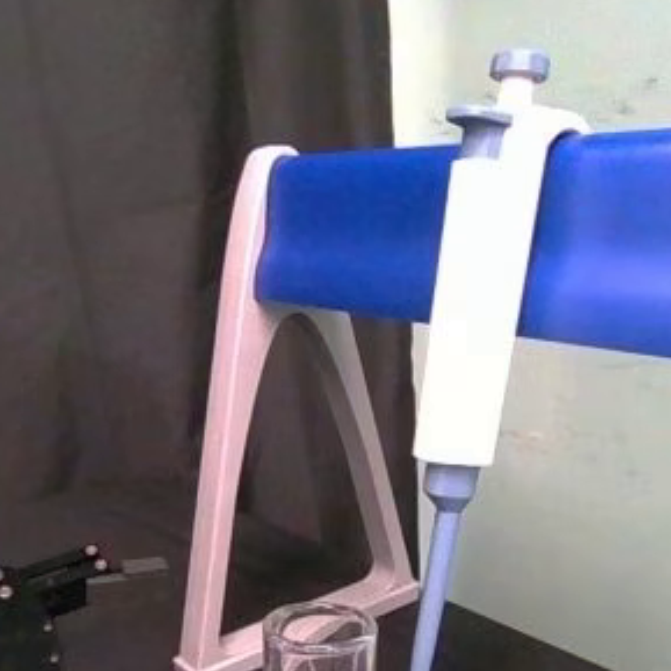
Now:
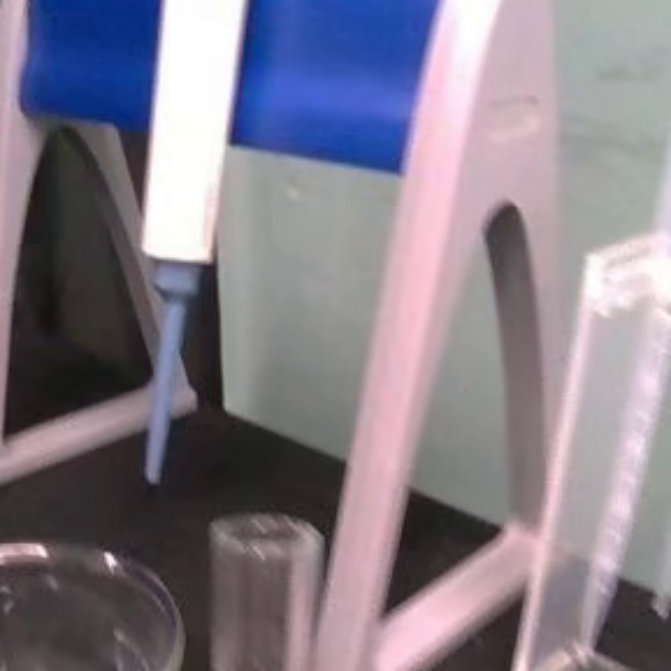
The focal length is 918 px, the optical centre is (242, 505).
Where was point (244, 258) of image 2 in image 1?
hidden
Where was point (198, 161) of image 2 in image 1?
[486, 358]
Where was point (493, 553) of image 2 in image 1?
out of view
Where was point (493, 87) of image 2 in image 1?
out of view
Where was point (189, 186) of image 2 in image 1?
[474, 385]
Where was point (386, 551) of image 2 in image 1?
out of view
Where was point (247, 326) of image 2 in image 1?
hidden
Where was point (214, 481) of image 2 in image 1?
out of view
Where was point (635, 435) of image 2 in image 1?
out of view
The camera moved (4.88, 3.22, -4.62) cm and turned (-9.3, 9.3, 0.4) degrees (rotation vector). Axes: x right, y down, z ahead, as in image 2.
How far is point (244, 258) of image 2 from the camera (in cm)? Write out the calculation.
Same point in image 1: hidden, so can't triangulate
Estimated depth ≈ 93.7 cm
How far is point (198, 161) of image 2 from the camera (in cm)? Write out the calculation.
Same point in image 1: (486, 358)
Lens distortion: small
With the camera's turn undone = (486, 358) rotated by (9.3, -9.3, -0.4) degrees = (336, 205)
Shift in x = 336 − 198 = 138 px
Pixels from centre = 336 − 242 = 94 px
Depth = (focal length × move right − pixels from centre × move ahead) / shift = (918 × 4.88 − 94 × (-4.62)) / 138 = (4479.84 − (-434.28)) / 138 = 4914.12 / 138 = 35.6 cm
